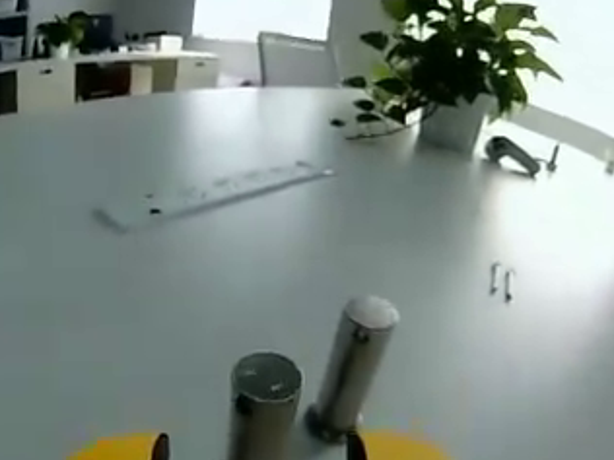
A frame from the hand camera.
estimated depth of the point at <383, 191>:
47.4 centimetres
the point at <53, 299> depth (from camera):
20.7 centimetres
camera-to-point at <67, 65> distance:
214.4 centimetres
